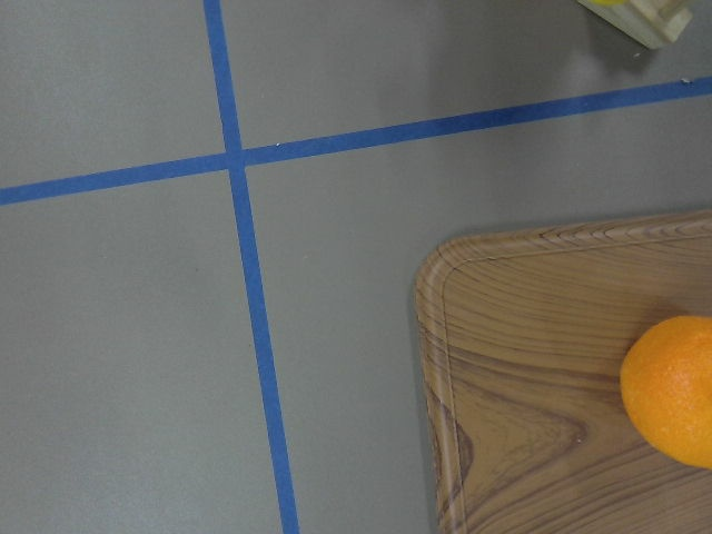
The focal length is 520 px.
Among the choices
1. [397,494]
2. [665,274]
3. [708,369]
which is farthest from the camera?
[397,494]

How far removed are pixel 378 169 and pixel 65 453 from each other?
10.29 inches

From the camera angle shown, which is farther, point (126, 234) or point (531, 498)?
point (126, 234)

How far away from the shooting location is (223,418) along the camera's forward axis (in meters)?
0.315

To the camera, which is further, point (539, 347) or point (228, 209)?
point (228, 209)

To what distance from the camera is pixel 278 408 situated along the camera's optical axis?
31.2 centimetres

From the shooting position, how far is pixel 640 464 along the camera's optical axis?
291 millimetres

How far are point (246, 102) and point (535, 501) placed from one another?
11.30 inches

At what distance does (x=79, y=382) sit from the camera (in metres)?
0.319

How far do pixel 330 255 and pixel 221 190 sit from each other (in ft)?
0.252

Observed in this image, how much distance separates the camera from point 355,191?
30.8cm

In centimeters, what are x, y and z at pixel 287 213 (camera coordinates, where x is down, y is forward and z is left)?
(-3.4, 31.1, 4.1)

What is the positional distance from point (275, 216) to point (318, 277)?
45 millimetres

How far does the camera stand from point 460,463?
0.971 ft

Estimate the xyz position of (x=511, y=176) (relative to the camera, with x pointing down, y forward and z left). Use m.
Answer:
(-0.055, 0.304, -0.091)

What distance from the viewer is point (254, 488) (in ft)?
1.031

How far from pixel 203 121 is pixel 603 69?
0.238 meters

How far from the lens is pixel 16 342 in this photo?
1.051ft

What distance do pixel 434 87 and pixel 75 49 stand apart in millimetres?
220

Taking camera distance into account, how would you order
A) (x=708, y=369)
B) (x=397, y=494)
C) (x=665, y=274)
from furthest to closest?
(x=397, y=494) > (x=665, y=274) > (x=708, y=369)

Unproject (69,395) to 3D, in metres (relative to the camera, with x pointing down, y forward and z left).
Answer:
(0.078, 0.319, 0.178)

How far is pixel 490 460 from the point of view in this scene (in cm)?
29.5

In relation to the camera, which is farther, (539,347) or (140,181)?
(140,181)
